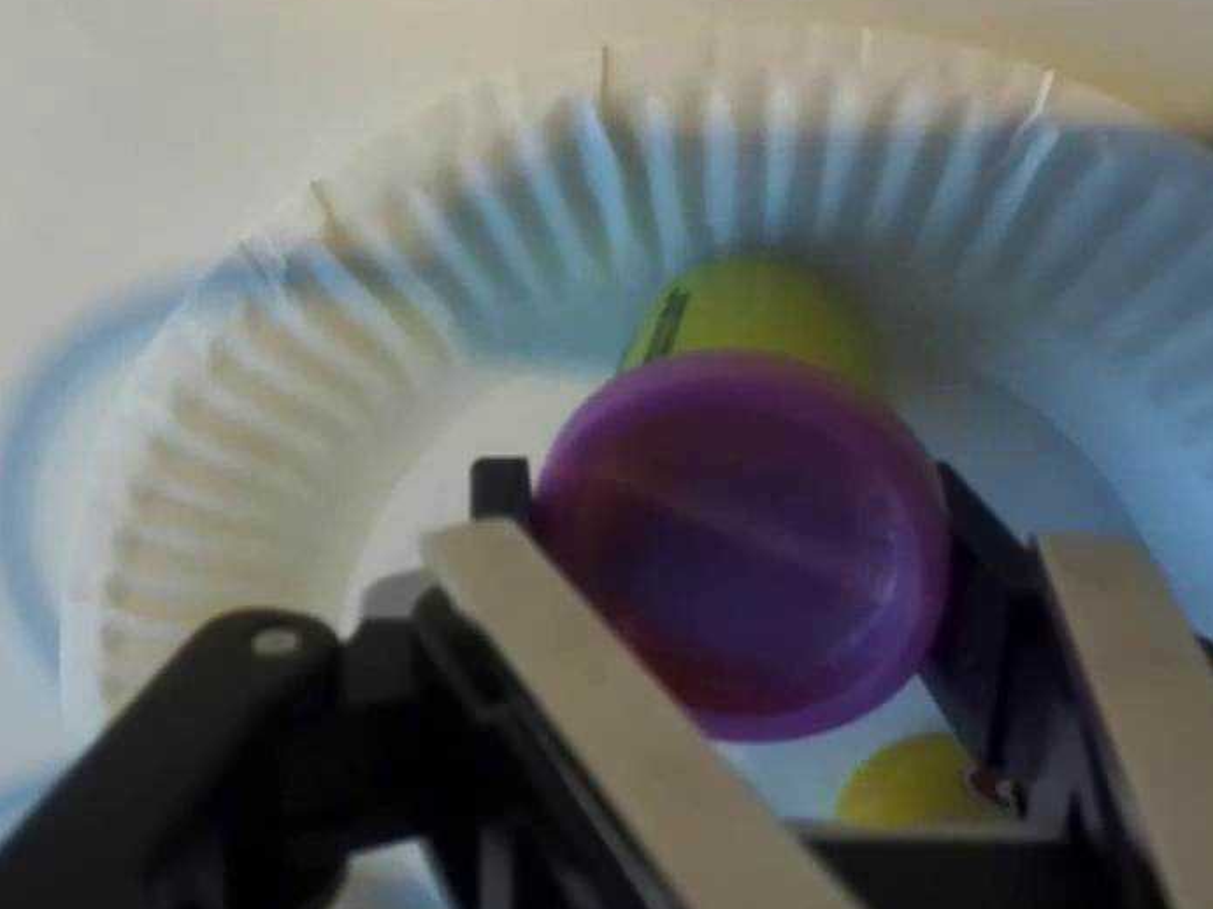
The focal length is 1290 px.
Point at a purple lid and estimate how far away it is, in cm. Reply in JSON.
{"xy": [748, 544], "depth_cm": 14.9}
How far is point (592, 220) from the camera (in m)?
0.188
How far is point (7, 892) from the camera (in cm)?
8.2
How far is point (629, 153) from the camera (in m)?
0.182
